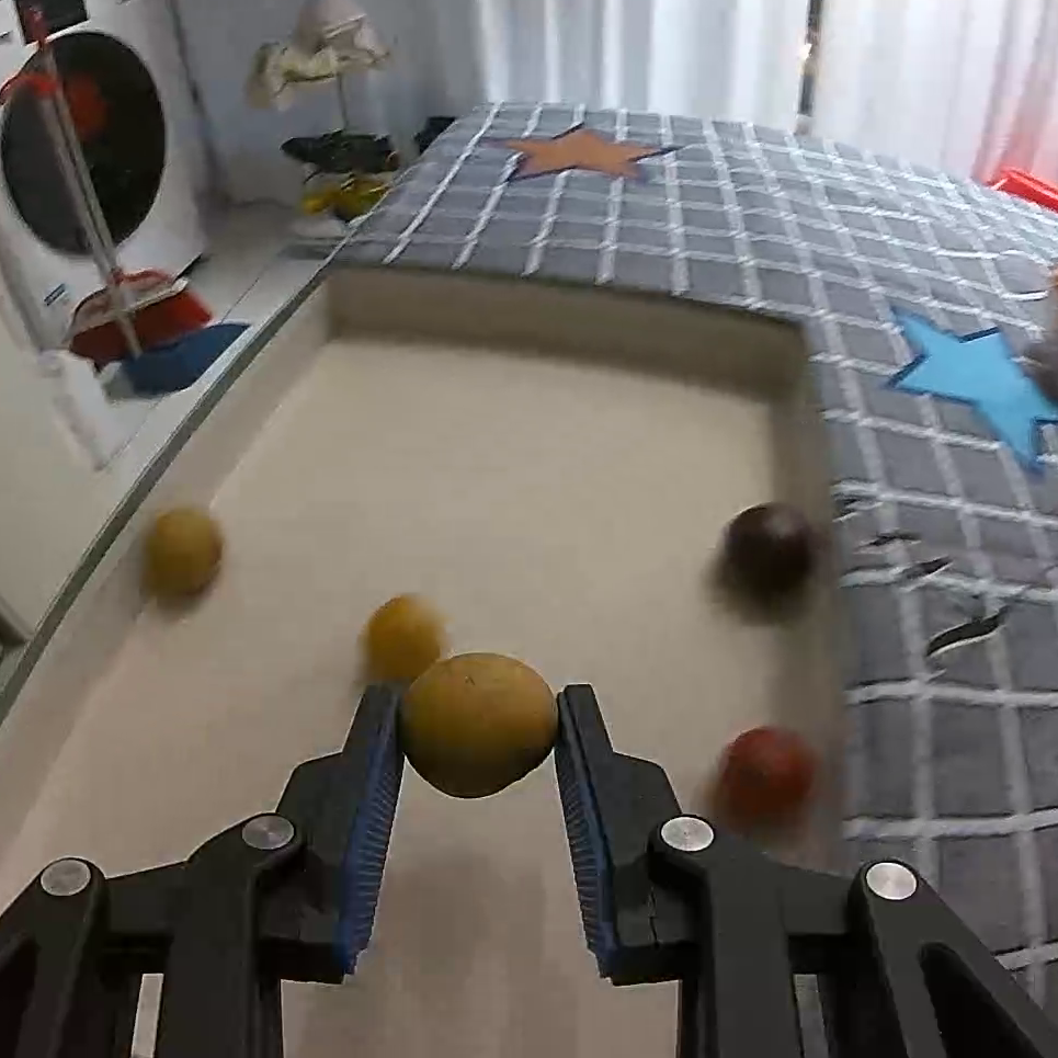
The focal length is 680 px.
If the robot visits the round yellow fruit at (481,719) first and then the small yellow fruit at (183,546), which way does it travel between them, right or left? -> left
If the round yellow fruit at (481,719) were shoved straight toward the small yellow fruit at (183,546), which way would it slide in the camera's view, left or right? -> left
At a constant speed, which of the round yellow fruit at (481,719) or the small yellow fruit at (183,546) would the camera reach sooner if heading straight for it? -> the round yellow fruit
